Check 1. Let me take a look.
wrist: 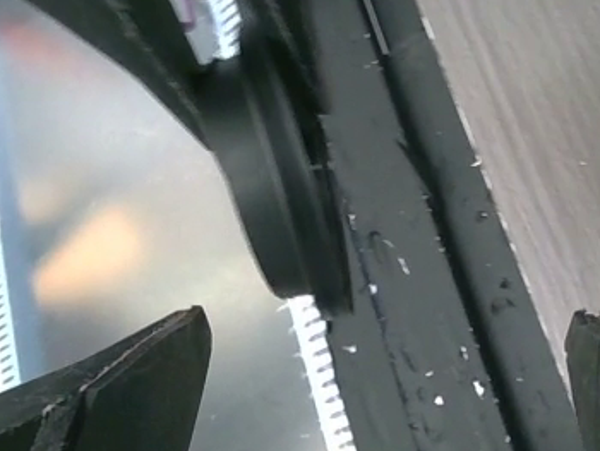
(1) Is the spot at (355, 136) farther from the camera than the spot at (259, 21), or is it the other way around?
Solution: the spot at (355, 136)
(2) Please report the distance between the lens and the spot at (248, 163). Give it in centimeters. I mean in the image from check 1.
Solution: ~16.7 cm
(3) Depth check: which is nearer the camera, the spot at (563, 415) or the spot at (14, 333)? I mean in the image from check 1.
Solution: the spot at (563, 415)
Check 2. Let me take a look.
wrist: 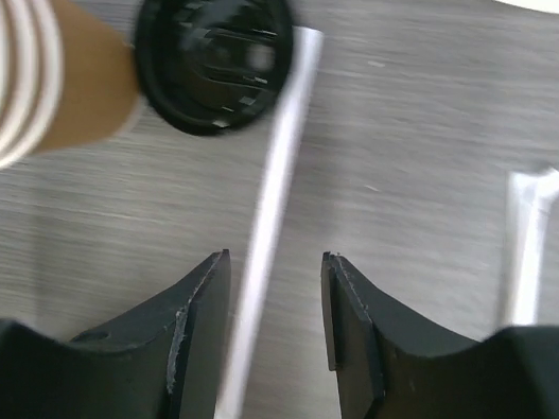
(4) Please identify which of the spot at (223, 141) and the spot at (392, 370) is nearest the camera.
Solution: the spot at (392, 370)
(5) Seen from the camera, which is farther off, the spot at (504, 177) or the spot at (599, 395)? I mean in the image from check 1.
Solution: the spot at (504, 177)
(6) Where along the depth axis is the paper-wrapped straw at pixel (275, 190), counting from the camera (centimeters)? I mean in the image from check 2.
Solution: ~23.6 cm
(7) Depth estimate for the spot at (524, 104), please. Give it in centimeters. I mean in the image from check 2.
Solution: ~20.4 cm
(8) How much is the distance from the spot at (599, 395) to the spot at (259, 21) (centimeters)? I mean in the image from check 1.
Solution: ~11.2 cm
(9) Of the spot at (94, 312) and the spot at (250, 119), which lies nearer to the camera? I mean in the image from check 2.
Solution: the spot at (250, 119)
